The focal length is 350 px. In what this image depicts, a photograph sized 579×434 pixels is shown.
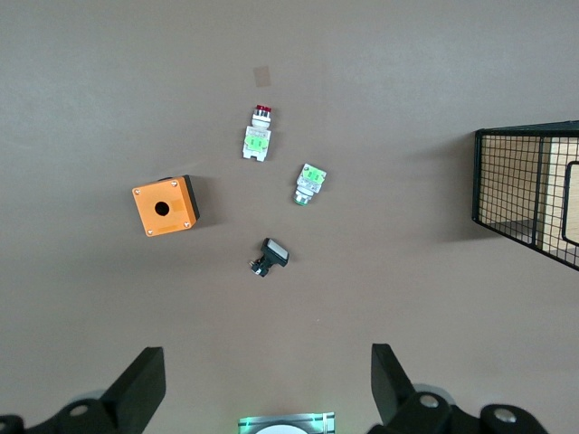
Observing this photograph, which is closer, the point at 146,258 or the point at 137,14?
the point at 137,14

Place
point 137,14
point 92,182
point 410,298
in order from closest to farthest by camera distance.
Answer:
point 137,14 → point 92,182 → point 410,298

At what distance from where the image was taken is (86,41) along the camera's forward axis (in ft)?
1.707

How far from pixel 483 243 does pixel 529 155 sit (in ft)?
0.668

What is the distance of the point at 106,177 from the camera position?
1.878 feet

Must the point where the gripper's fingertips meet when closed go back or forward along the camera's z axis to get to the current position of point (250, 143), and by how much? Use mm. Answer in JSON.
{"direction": "forward", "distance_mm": 378}

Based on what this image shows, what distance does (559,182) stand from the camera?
1.411 ft

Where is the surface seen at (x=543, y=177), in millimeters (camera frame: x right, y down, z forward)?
(322, -56, 446)

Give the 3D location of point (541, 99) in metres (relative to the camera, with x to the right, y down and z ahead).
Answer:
(0.404, -0.197, 0.563)

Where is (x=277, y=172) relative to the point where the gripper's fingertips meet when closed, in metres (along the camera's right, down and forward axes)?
(-0.015, -0.143, 0.415)

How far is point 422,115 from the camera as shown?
1.848 feet

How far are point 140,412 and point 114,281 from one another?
55.9 centimetres

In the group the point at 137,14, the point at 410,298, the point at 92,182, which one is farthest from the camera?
the point at 410,298

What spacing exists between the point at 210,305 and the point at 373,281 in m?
0.299

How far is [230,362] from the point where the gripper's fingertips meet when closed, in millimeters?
556

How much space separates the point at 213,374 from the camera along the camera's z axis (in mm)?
675

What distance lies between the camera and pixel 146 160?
56.8cm

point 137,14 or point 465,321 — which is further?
point 465,321

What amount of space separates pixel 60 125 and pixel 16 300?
0.328 metres

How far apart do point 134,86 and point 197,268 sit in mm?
312

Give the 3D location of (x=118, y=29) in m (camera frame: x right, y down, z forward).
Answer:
(-0.260, -0.286, 0.517)

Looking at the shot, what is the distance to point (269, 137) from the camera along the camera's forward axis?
540 millimetres

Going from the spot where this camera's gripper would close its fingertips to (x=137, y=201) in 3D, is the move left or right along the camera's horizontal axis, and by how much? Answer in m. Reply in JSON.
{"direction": "left", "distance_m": 0.219}

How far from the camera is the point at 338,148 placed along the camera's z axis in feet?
1.880

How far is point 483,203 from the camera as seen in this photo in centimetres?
58.5

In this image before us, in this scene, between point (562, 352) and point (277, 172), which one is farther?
point (562, 352)

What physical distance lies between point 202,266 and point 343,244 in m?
0.251
